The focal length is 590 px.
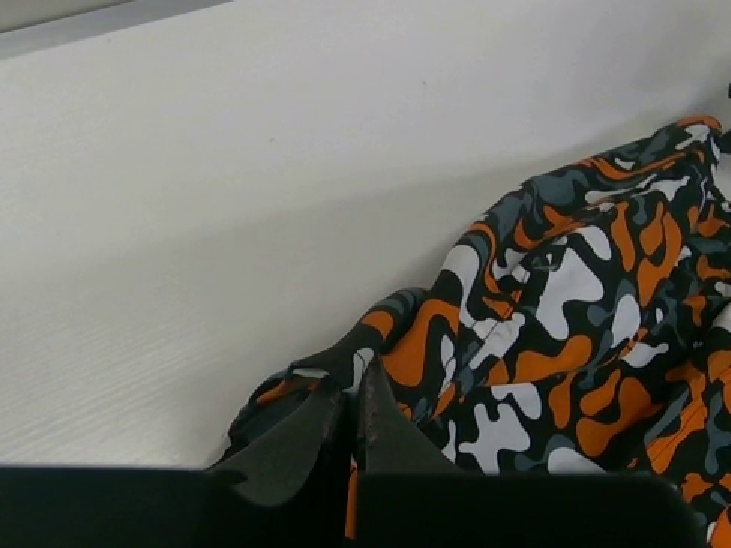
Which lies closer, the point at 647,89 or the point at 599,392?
the point at 599,392

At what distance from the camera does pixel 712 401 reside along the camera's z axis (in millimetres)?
375

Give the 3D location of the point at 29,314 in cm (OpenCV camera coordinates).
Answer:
(-18.2, 2.2, 31.9)

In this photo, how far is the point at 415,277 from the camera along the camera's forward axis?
1.234 feet

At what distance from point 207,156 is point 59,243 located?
0.099m

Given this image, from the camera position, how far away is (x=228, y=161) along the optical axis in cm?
37.1

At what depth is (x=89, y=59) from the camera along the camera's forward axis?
1.214 ft

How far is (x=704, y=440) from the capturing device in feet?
1.218

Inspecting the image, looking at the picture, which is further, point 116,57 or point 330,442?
point 116,57

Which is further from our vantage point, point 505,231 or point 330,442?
point 505,231

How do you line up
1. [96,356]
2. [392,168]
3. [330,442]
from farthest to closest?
1. [392,168]
2. [96,356]
3. [330,442]

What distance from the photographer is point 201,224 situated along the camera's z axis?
0.355 meters

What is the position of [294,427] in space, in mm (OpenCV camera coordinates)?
(-12, 26, 96)

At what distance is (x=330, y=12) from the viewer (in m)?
0.423

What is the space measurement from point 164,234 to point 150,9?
0.156m

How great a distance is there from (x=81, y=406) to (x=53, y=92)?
18.9 cm

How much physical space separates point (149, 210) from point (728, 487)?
40.8cm

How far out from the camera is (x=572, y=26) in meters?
0.476

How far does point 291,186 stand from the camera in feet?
1.230

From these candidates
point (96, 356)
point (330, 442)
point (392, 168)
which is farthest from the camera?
point (392, 168)

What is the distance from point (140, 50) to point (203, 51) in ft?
0.126

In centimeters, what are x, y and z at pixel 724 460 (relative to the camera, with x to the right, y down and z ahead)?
(23.8, 12.3, 37.4)

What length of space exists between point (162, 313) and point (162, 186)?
0.253 feet
